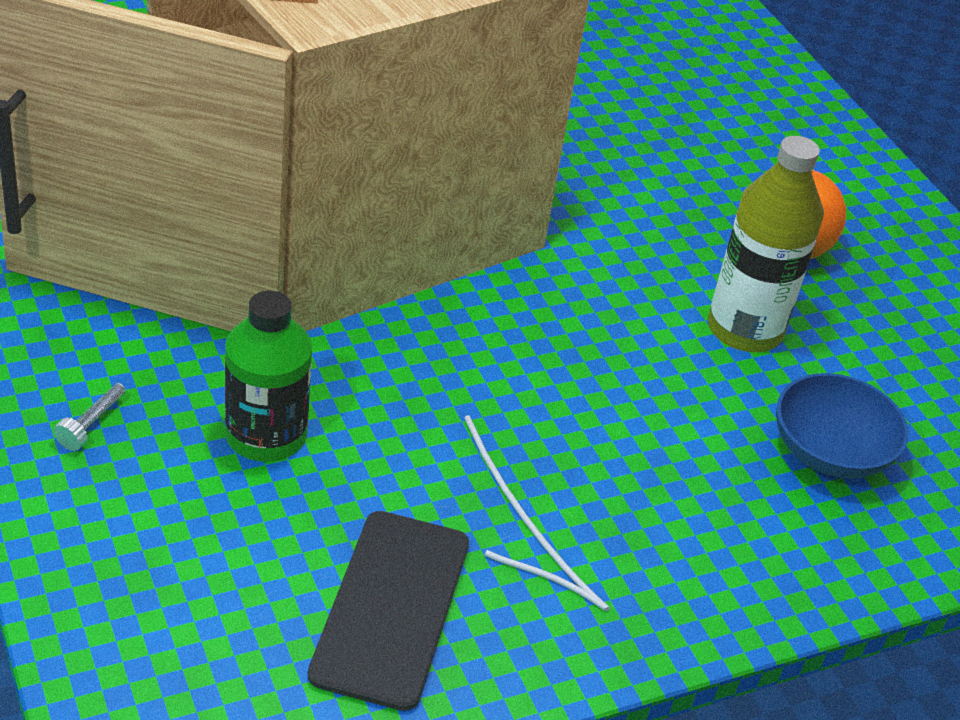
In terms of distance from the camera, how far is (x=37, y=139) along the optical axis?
1.223 metres

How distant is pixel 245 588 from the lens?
1120 mm

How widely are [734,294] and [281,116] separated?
412mm

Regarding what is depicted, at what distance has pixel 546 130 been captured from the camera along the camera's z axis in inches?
52.32

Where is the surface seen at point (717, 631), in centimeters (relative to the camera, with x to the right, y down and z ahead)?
(16.7, 19.1, 113.9)

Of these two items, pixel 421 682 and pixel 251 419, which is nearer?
pixel 421 682

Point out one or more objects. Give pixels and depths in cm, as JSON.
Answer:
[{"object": "phone", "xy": [389, 611], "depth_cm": 110.9}]

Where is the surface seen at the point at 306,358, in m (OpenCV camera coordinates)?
(-0.125, -0.001, 1.161)

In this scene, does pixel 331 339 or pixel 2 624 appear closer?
pixel 2 624

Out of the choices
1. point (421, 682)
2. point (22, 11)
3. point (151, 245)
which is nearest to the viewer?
point (421, 682)

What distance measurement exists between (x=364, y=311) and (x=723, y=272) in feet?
0.982

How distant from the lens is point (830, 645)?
114.1 centimetres

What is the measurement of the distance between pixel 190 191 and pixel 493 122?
24.7 centimetres

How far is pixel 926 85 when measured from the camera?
3.152 m

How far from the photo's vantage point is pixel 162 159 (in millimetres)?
1203

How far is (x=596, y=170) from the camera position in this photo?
152.2 centimetres

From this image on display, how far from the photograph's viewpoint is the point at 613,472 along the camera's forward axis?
4.067 feet

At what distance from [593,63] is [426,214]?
16.72 inches
